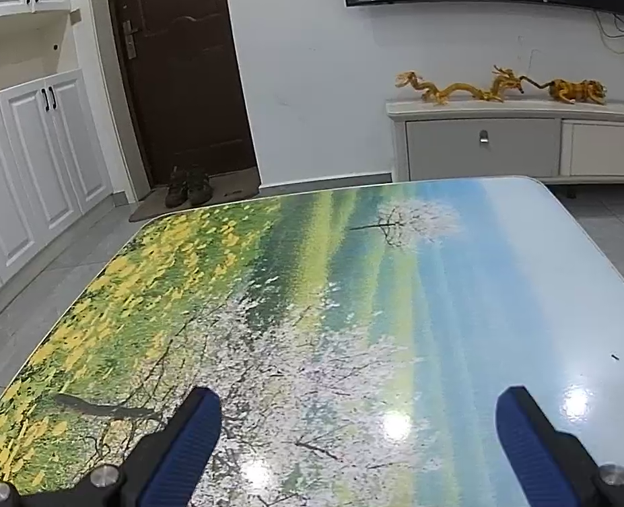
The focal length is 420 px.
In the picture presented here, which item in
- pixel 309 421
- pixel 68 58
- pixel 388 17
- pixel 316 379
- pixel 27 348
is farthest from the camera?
pixel 68 58

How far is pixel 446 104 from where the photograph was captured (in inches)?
53.57

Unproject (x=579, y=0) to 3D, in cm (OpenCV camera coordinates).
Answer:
(101.0, -103.6, 115.2)

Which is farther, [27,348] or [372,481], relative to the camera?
[27,348]

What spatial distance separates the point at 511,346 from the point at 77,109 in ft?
8.383

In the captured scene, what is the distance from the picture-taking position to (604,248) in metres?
1.105

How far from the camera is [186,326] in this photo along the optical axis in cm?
35.2

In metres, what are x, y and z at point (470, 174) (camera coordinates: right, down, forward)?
(0.564, -0.290, 1.390)

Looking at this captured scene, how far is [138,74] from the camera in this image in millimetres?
2264

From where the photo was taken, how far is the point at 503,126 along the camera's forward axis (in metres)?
1.281

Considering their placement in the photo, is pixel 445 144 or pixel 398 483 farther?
pixel 445 144

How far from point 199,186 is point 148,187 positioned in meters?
0.657

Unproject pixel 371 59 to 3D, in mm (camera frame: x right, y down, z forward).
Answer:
(217, -776, 1509)

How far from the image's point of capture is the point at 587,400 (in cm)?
19.9

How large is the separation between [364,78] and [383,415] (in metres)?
1.554

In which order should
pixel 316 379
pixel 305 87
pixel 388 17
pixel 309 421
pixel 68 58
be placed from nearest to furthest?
pixel 309 421, pixel 316 379, pixel 388 17, pixel 305 87, pixel 68 58

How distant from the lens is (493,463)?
18.3 cm

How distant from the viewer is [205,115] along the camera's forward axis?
7.654 ft

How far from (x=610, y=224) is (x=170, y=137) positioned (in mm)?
2406

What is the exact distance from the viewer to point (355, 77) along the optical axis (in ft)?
5.114

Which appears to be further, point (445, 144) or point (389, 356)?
point (445, 144)

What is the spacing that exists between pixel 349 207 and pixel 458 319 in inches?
9.90

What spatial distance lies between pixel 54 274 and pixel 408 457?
2035 millimetres
